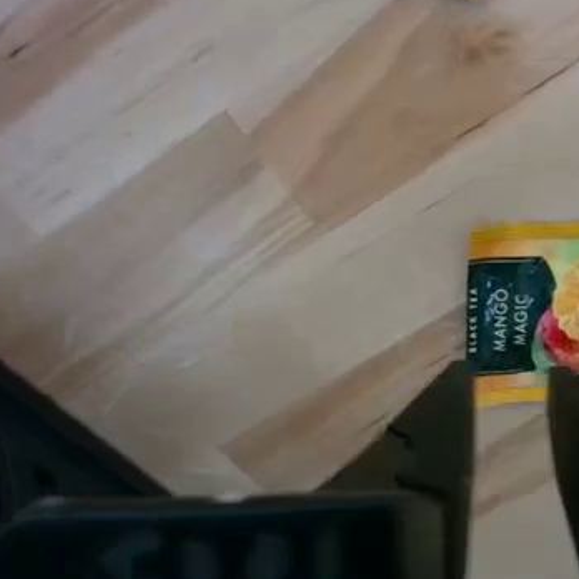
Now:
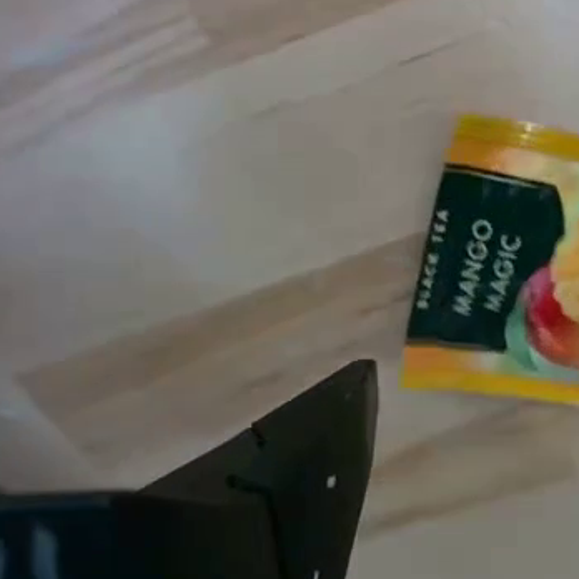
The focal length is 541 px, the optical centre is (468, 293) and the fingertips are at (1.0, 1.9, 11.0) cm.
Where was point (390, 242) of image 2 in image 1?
[442, 314]
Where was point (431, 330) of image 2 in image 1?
[482, 365]
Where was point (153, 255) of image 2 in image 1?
[296, 354]
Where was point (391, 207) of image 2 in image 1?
[439, 293]
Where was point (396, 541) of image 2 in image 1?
[493, 520]
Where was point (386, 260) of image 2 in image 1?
[442, 326]
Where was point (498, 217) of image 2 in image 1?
[510, 285]
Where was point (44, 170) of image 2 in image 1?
[228, 317]
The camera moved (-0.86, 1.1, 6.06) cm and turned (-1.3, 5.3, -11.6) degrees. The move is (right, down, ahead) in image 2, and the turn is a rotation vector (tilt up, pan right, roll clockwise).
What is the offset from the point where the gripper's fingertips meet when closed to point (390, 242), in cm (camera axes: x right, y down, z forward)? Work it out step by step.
Match in image 1: (442, 314)
Lens distortion: small
Corrected for the turn = (442, 314) rotated by (1.3, -5.3, 11.6) degrees = (389, 291)
Parallax in y = 291 − 242 = 49 px
Pixels from centre = 291 − 293 = -2 px
Depth = (focal length × move down − pixels from centre × move ahead) / parallax = (541 × 1.1 − (-2) × 6.06) / 49 = (595.1 − (-12.12)) / 49 = 607.22 / 49 = 12.4 cm
Right of the camera = (x − centre x) × depth / focal length = (390 − 468) × 12.4 / 541 = -1.8 cm
Down from the camera = (y − centre y) × depth / focal length = (242 − 293) × 12.4 / 541 = -1.2 cm
Offset = (right, down, depth) − fingertips = (-1.8, -1.2, 12.4) − (1.0, 1.9, 11.0) = (-2.8, -3.1, 1.4) cm
If I closed now, would that point be between the fingertips? no
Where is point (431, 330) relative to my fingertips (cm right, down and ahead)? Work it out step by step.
Match in image 1: (482, 365)
Lens distortion: small
Corrected for the turn = (482, 365) rotated by (1.3, -5.3, 11.6) degrees = (419, 349)
Parallax in y = 349 − 330 = 19 px
Pixels from centre = 349 − 293 = 56 px
Depth = (focal length × move down − pixels from centre × move ahead) / parallax = (541 × 1.1 − 56 × 6.06) / 19 = (595.1 − 339.36) / 19 = 255.74 / 19 = 13.5 cm
Right of the camera = (x − centre x) × depth / focal length = (431 − 468) × 13.5 / 541 = -0.9 cm
Down from the camera = (y − centre y) × depth / focal length = (330 − 293) × 13.5 / 541 = 0.9 cm
Offset = (right, down, depth) − fingertips = (-0.9, 0.9, 13.5) − (1.0, 1.9, 11.0) = (-1.9, -1.0, 2.5) cm
If I closed now, would that point be between the fingertips? no
